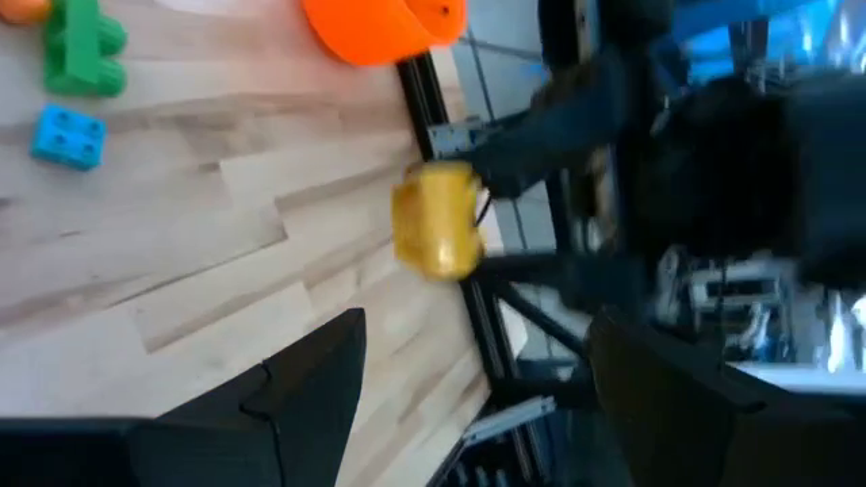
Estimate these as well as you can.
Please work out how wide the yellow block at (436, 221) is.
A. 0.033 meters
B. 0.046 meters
A
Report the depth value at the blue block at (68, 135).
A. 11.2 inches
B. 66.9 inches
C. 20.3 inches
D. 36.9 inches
A
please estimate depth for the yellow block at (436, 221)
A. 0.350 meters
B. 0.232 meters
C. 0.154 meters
C
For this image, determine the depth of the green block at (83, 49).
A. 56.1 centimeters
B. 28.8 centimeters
B
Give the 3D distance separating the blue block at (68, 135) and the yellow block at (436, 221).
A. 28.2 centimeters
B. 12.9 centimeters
A
